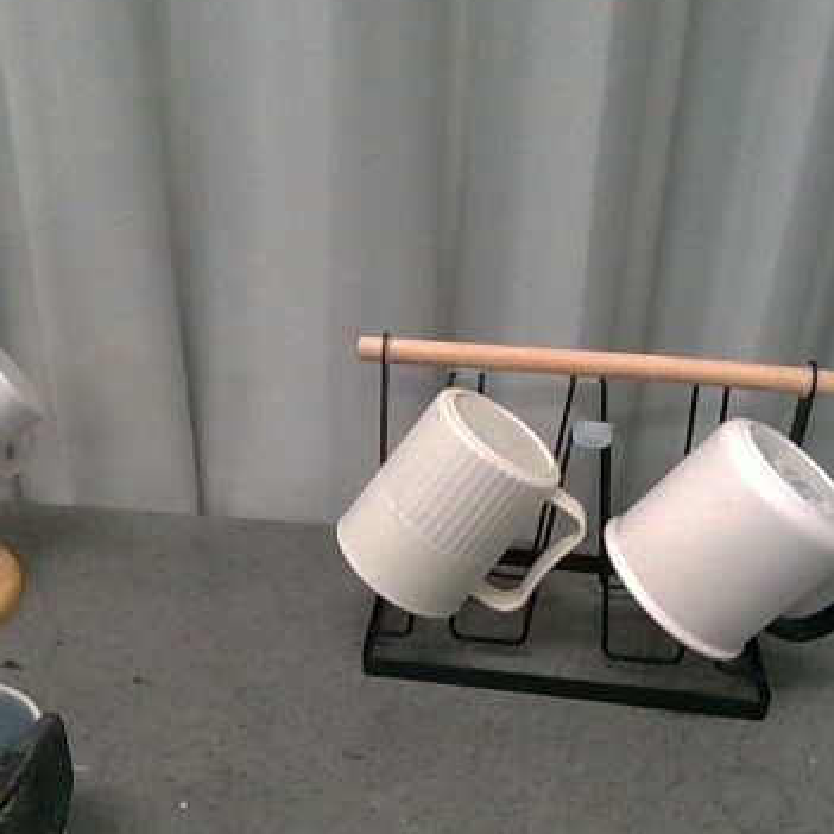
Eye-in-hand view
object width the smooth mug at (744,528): 109mm
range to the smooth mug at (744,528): 432mm
